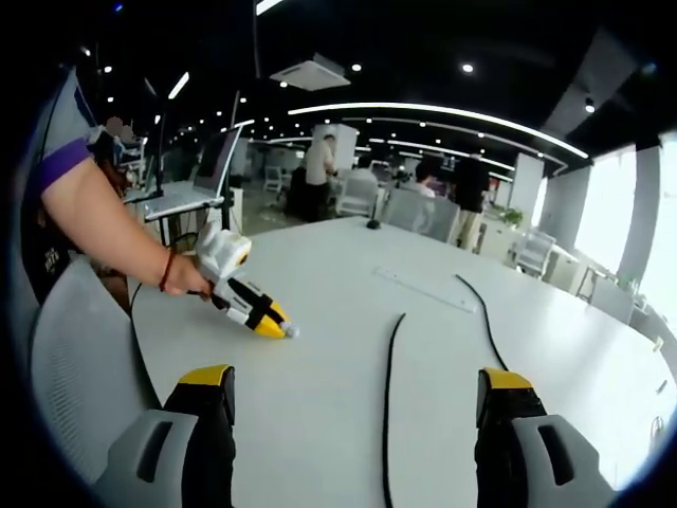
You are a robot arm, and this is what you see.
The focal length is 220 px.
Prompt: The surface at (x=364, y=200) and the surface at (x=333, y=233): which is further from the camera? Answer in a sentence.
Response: In terms of distance to the camera, between the surface at (x=364, y=200) and the surface at (x=333, y=233) the larger belongs to the surface at (x=364, y=200).

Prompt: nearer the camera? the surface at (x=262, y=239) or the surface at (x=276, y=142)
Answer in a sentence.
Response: Comparing how far the surface at (x=262, y=239) and the surface at (x=276, y=142) are from the camera, the nearer is the surface at (x=262, y=239).

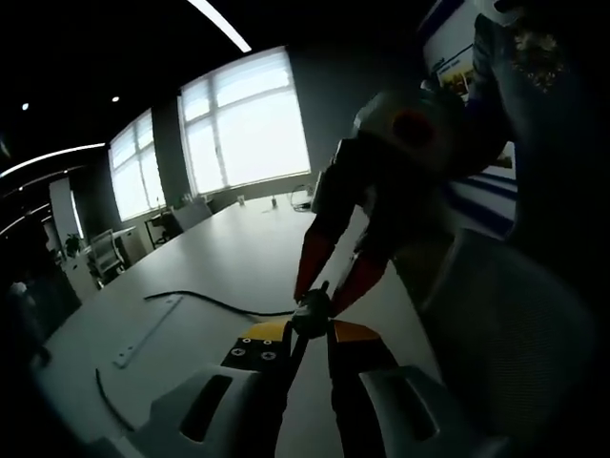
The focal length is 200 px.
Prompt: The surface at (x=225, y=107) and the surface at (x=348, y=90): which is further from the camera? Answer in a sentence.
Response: In terms of distance to the camera, between the surface at (x=225, y=107) and the surface at (x=348, y=90) the larger belongs to the surface at (x=225, y=107).

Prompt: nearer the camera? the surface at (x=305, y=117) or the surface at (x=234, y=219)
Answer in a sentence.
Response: Comparing how far the surface at (x=305, y=117) and the surface at (x=234, y=219) are from the camera, the nearer is the surface at (x=234, y=219).

